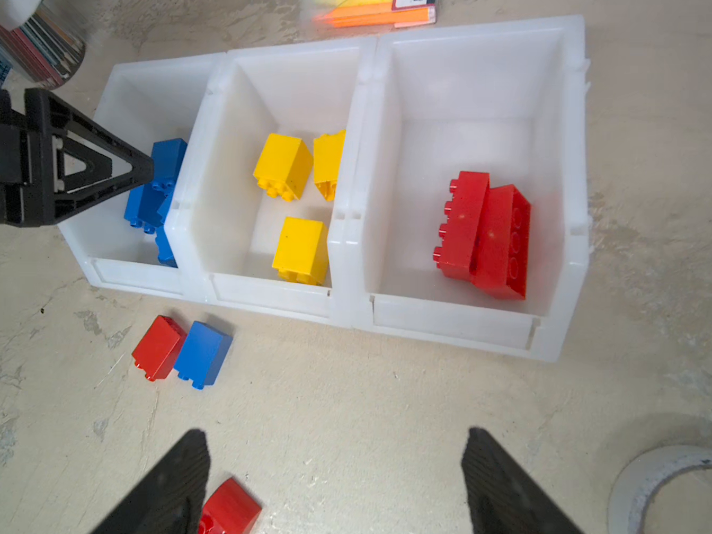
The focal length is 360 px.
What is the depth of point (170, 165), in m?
0.329
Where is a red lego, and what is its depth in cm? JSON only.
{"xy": [156, 353], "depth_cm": 29.7}
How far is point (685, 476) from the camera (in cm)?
19.5
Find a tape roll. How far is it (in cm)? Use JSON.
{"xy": [661, 459], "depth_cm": 18.8}
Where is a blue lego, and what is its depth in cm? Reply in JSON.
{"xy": [205, 346], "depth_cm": 28.6}
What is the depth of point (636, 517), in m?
0.178
